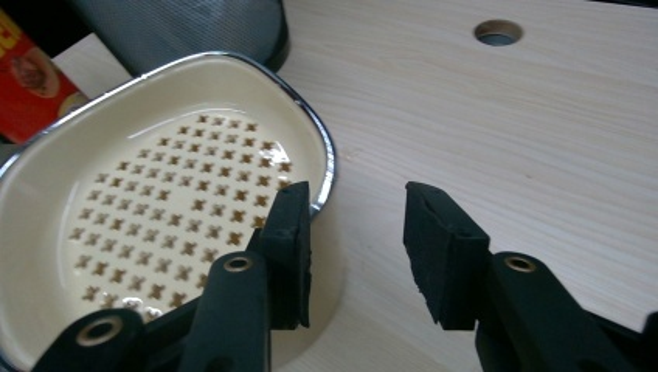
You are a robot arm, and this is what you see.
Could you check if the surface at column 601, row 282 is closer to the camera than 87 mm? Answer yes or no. No.
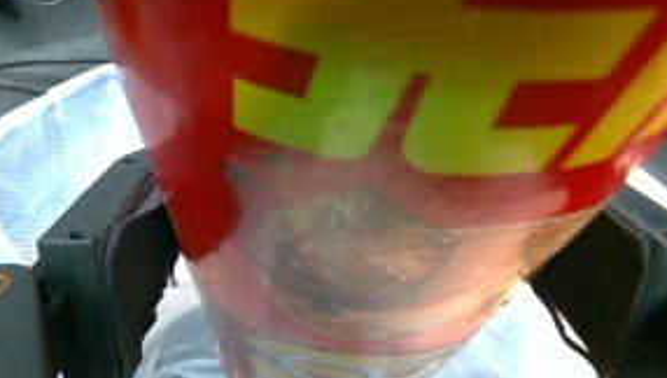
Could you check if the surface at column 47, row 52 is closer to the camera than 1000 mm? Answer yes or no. No.
